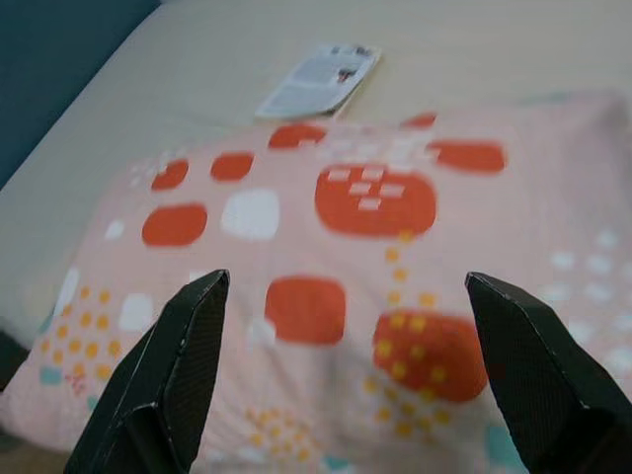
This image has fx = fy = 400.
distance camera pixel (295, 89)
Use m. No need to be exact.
0.68
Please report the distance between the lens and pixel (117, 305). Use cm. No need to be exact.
32
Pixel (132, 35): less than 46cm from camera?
no
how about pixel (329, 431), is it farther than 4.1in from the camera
yes
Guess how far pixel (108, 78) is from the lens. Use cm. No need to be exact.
91
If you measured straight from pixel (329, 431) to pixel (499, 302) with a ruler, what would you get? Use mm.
182
